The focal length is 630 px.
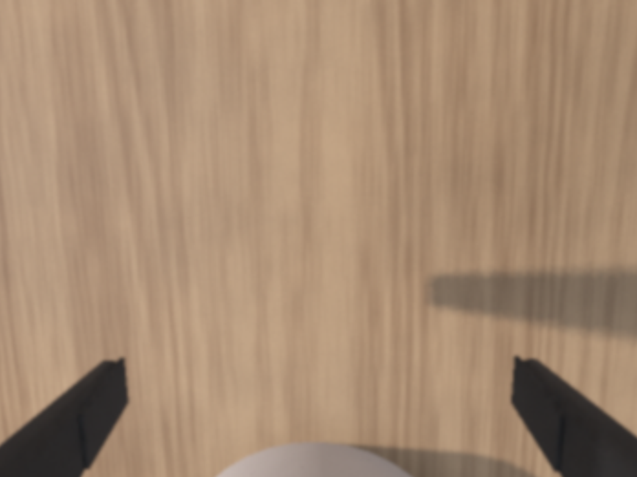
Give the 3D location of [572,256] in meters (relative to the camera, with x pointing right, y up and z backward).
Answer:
(0.087, -0.006, -0.220)

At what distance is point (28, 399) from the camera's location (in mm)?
228

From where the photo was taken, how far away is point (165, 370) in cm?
22.6

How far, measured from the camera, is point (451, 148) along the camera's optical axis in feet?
0.69

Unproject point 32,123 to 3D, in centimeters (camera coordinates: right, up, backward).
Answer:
(-9.7, 3.9, -20.8)

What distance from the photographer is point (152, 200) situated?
214mm

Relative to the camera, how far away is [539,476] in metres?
0.24

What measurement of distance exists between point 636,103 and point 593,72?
0.02 meters

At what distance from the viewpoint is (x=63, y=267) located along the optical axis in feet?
0.72

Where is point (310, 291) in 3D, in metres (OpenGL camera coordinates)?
(-0.003, -0.019, -0.221)

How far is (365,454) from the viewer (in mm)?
231

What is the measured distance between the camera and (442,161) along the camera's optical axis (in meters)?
0.21

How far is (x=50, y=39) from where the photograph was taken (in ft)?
0.67
